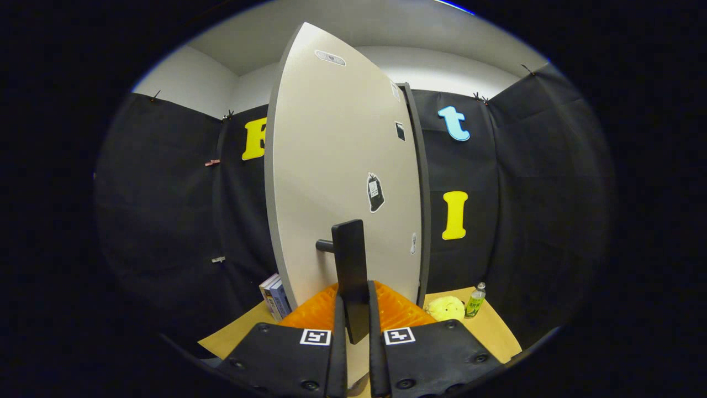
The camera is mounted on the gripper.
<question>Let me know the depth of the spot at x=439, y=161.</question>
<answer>95.5 cm</answer>
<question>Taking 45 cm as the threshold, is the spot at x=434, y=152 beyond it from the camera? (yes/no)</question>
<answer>Yes</answer>
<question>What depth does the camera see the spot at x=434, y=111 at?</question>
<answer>92.5 cm</answer>
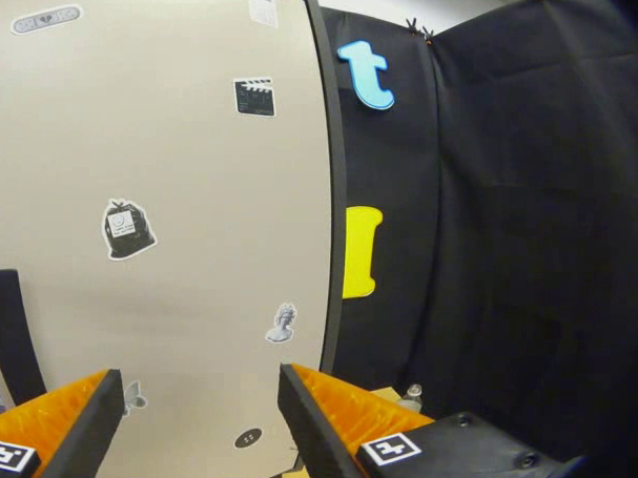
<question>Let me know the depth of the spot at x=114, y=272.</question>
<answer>24.1 cm</answer>
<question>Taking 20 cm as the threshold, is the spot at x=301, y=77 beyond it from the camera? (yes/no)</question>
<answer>Yes</answer>
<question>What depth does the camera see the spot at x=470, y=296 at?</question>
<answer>113.9 cm</answer>
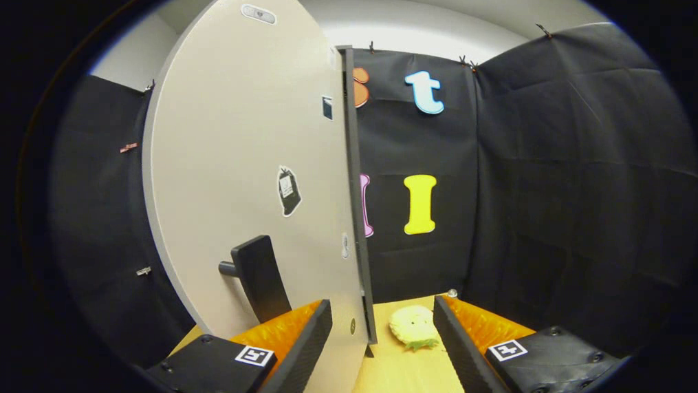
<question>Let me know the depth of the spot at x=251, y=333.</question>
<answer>9.2 cm</answer>
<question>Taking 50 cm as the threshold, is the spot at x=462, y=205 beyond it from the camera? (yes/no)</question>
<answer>Yes</answer>
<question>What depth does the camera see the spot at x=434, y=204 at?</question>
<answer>107.5 cm</answer>
